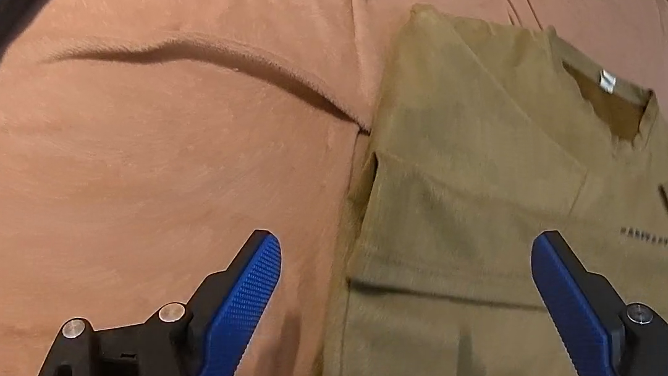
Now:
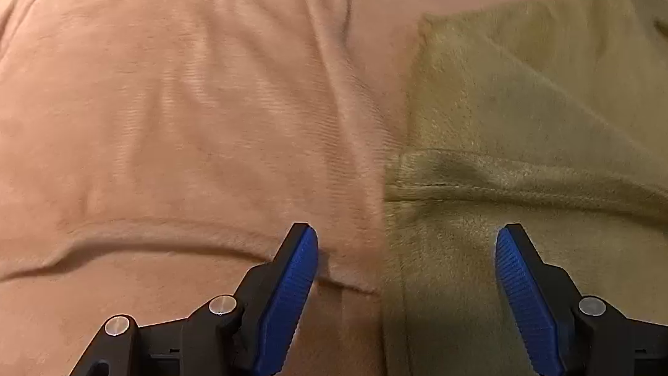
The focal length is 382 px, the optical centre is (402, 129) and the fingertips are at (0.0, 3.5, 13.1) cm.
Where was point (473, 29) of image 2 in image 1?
[441, 18]
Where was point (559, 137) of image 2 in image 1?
[474, 88]
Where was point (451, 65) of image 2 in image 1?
[424, 33]
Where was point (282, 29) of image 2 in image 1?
out of view
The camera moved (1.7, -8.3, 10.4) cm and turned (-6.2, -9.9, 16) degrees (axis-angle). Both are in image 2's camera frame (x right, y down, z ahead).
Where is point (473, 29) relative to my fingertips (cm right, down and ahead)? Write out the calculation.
Same point in image 1: (441, 18)
Lens distortion: small
Without the rotation = (441, 18) rotated by (6.2, 9.9, -16) degrees = (471, -48)
Parallax in y = -48 - 29 = -77 px
Pixels from centre = -48 - 129 = -177 px
Depth = (focal length * move down - pixels from centre * move ahead) / parallax = (382 * (-8.3) - (-177) * 10.4) / (-77) = (-3170.6 - (-1840.8)) / (-77) = -1329.8 / (-77) = 17.3 cm
Right of the camera ~ 3.3 cm
Down from the camera ~ -4.7 cm
From the fingertips = (right, down, depth) - fingertips = (3.3, -4.7, 17.3) - (0.0, 3.5, 13.1) = (3.3, -8.2, 4.2) cm
Between the fingers? no
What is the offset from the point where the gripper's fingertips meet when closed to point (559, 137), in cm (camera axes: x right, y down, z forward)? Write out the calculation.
Same point in image 1: (474, 88)
Lens distortion: small
Without the rotation = (474, 88) rotated by (6.2, 9.9, -16) degrees = (525, 14)
Parallax in y = 14 - 137 = -123 px
Pixels from centre = 14 - 129 = -115 px
Depth = (focal length * move down - pixels from centre * move ahead) / parallax = (382 * (-8.3) - (-115) * 10.4) / (-123) = (-3170.6 - (-1196)) / (-123) = -1974.6 / (-123) = 16.1 cm
Right of the camera ~ 7.0 cm
Down from the camera ~ 0.3 cm
From the fingertips = (right, down, depth) - fingertips = (7.0, 0.3, 16.1) - (0.0, 3.5, 13.1) = (7.0, -3.2, 3.0) cm
Between the fingers? no
